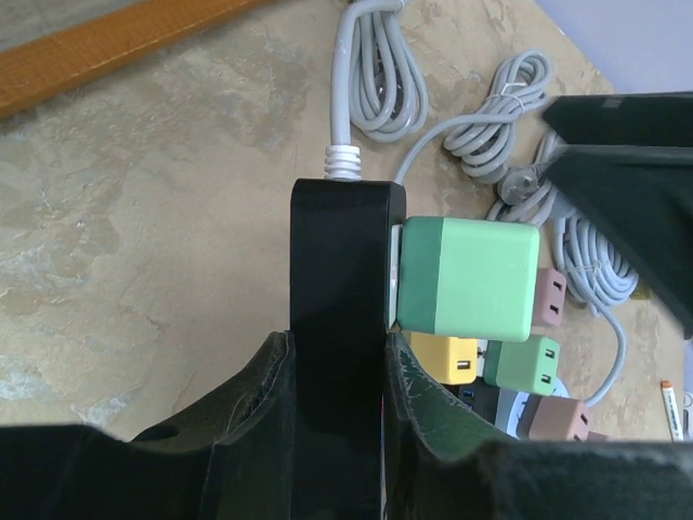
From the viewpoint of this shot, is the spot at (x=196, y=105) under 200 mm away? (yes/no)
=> no
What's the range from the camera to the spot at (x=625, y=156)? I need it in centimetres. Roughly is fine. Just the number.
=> 13
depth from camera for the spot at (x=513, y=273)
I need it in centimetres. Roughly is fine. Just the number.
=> 15
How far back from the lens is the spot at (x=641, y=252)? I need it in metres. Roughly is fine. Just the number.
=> 0.14
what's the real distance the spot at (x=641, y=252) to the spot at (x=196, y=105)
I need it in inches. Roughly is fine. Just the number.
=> 9
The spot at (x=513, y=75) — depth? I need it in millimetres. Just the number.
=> 419
